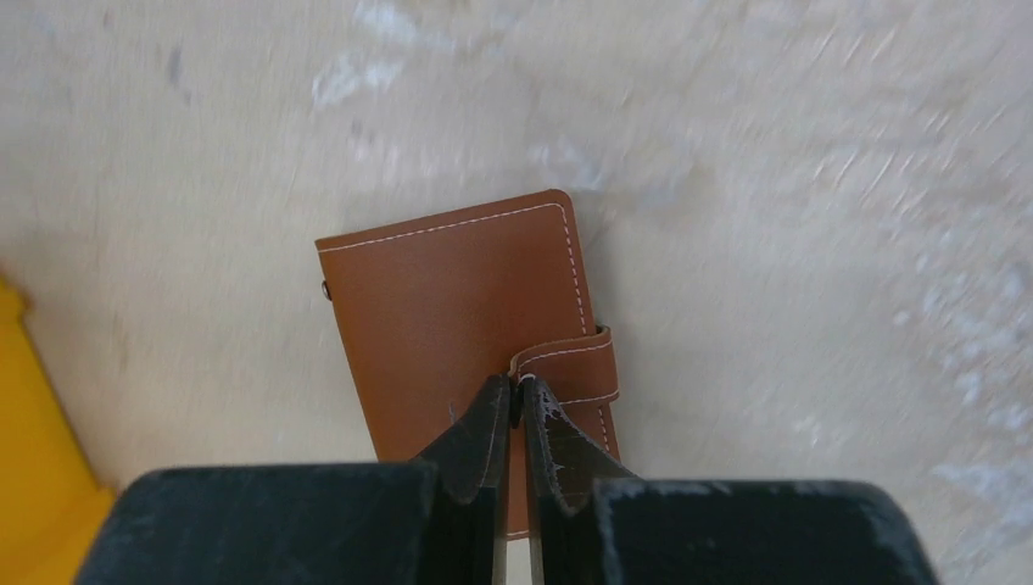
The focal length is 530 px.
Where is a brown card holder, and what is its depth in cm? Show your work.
Position in the image: (457, 289)
Endpoints: (352, 373), (593, 321)
Span in pixels = √((593 − 352)² + (373 − 321)²) = 247 px
Actual span ≈ 7.5 cm
Distance = focal length × actual span ÷ span in pixels = 530 × 7.5 ÷ 247 = 16.1 cm
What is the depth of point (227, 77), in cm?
17.4
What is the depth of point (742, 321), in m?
0.159
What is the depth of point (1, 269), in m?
0.211
